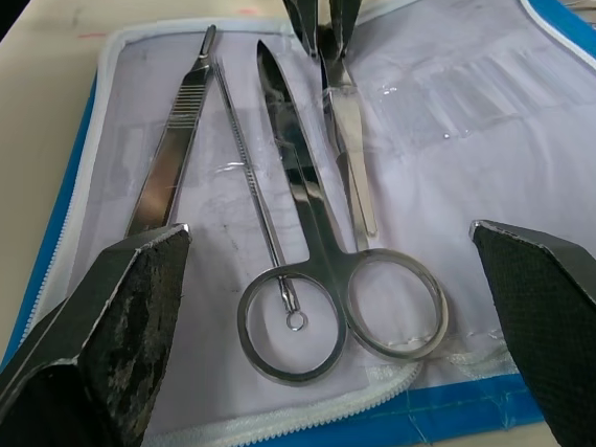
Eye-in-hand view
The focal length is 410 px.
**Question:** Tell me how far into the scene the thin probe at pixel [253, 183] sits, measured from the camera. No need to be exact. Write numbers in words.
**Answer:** One hundred twenty millimetres.

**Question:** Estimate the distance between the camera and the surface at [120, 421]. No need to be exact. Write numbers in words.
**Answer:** Sixty-two millimetres.

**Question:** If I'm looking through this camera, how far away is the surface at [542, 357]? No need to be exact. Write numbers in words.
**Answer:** Seventy-three millimetres.

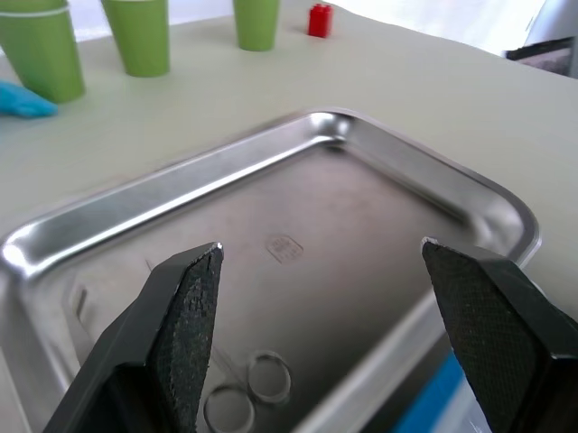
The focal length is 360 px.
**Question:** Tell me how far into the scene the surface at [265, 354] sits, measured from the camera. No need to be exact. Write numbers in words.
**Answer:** One hundred seventy-three millimetres.

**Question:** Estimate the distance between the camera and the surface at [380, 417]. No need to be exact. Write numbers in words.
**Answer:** One hundred forty-seven millimetres.

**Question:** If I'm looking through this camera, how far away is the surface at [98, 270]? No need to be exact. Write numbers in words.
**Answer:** Two hundred millimetres.

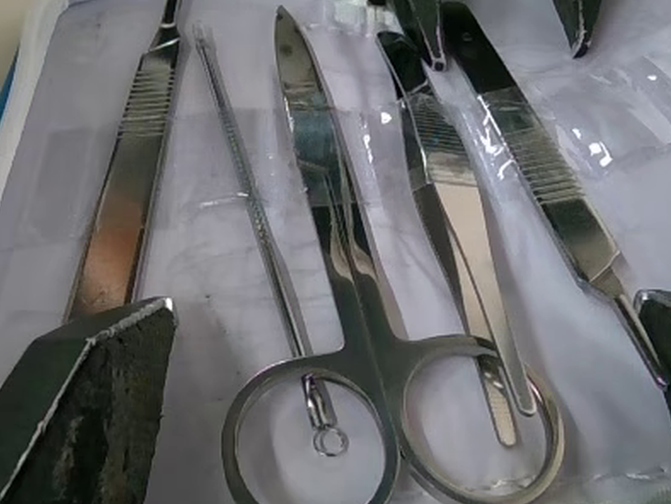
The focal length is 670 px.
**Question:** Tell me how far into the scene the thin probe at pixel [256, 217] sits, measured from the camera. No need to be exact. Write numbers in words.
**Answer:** One hundred twenty-five millimetres.

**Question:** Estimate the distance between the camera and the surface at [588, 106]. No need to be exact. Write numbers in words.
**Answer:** One hundred thirty-nine millimetres.

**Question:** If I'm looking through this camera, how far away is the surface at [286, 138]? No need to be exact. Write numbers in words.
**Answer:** One hundred thirty-nine millimetres.

